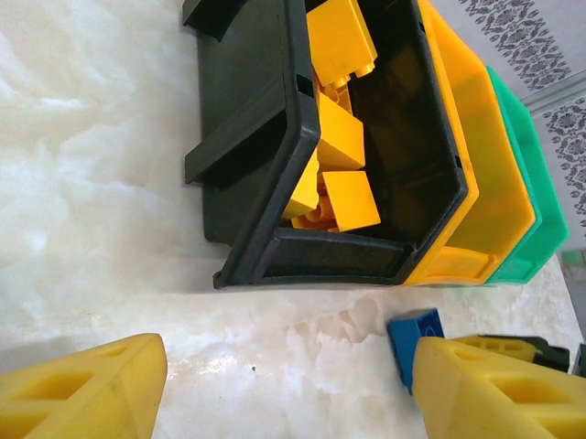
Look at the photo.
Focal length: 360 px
- Check the distance from my fingertips to the black bin at [293, 137]. Report lengths in mm. Just the number.
= 62
